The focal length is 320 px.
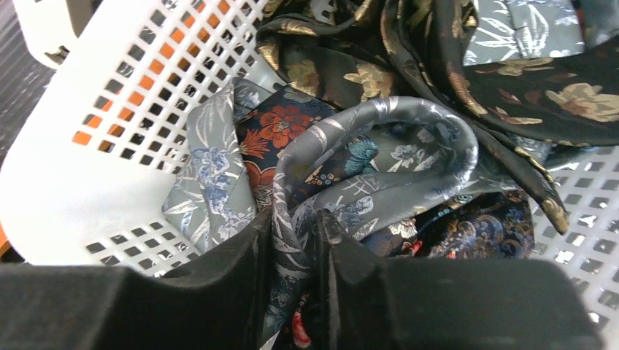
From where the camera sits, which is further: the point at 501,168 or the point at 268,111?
the point at 268,111

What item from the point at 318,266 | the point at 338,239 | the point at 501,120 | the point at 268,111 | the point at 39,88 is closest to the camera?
the point at 338,239

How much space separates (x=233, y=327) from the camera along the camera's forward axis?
70mm

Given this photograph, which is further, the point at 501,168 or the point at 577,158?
the point at 577,158

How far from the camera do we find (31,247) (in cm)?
14.0

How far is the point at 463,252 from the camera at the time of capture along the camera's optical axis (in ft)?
0.525

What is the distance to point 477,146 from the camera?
0.135 metres

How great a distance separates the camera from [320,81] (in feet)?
0.638

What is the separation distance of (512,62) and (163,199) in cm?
23.7

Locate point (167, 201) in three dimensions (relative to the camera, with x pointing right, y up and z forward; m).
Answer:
(-0.095, -0.016, 0.211)

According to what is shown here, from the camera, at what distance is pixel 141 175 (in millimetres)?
197

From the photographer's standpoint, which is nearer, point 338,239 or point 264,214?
point 338,239

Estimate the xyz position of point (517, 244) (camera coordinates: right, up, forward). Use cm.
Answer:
(10.7, -3.4, 16.1)

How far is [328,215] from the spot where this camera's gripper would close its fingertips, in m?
0.024

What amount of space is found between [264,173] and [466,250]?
11.3 centimetres

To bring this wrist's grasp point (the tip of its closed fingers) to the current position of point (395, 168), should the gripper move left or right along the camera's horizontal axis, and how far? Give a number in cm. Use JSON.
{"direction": "right", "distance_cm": 5.2}

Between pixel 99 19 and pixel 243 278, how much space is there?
14.0 centimetres

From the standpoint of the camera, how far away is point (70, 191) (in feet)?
0.528

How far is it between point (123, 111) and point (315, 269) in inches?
5.30

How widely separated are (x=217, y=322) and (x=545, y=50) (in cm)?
23.5

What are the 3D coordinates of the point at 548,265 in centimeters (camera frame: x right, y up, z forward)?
(2.6, -1.0, 3.4)

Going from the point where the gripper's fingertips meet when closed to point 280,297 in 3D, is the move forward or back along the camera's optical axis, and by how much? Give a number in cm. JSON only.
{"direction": "back", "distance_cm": 2.1}

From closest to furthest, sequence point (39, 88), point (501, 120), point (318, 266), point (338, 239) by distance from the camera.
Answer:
point (338, 239), point (318, 266), point (501, 120), point (39, 88)

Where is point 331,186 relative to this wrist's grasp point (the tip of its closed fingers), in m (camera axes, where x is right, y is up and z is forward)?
(0.018, 0.014, 0.007)

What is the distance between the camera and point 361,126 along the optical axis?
14.8 centimetres

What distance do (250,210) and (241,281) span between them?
86mm

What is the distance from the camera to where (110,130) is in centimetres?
17.0
